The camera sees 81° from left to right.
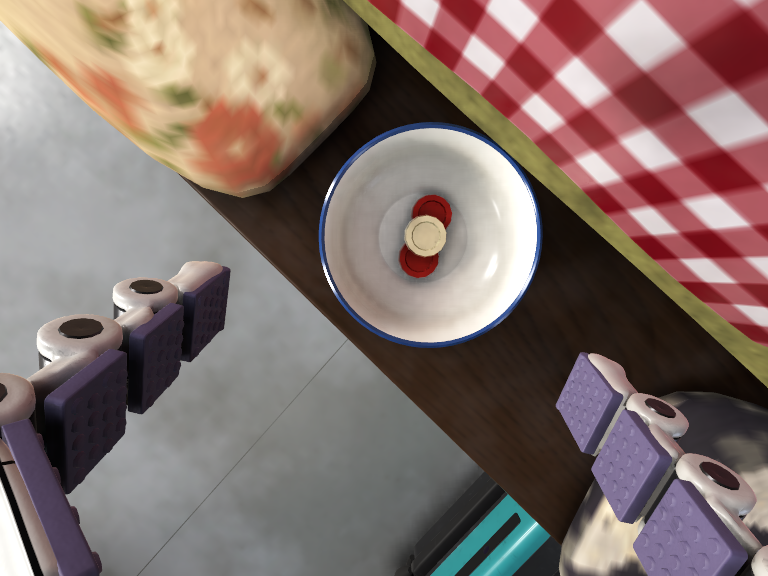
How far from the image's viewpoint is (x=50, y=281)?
31.43 inches

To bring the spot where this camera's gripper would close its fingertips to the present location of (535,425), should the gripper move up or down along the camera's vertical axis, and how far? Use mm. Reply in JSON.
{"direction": "down", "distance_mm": 98}

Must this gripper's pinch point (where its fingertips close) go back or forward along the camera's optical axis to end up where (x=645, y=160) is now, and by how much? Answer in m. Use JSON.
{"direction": "forward", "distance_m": 0.043}

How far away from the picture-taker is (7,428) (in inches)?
2.69

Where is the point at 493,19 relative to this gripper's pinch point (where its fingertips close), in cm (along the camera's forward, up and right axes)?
(3.9, 13.0, 4.1)

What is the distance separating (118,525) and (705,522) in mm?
1039

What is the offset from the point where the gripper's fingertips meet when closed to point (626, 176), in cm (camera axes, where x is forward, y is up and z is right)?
(6.2, 7.0, 10.9)

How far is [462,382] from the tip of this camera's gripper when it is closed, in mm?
236

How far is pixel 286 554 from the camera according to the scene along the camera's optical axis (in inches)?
34.13

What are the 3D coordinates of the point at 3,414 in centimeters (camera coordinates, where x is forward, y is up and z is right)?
(7.0, -2.0, -5.9)

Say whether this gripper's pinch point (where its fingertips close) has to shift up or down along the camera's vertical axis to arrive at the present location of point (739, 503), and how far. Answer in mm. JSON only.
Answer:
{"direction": "down", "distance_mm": 28}

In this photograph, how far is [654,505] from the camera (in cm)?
10.7

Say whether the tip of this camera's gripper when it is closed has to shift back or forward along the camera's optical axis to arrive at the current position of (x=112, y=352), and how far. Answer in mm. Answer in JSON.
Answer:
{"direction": "back", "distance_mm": 58}

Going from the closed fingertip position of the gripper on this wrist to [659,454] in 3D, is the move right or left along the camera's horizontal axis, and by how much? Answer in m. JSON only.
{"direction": "right", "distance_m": 0.058}

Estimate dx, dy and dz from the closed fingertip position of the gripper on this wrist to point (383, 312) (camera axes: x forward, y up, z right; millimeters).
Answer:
(181, -1, -6)

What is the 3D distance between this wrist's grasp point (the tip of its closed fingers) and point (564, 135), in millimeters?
145

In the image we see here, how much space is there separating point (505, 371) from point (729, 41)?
28.1 cm

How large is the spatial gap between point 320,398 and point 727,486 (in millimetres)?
779

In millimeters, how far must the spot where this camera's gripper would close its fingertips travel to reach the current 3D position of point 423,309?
196

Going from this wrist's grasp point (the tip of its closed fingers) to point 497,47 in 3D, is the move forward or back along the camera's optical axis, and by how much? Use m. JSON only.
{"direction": "forward", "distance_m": 0.054}
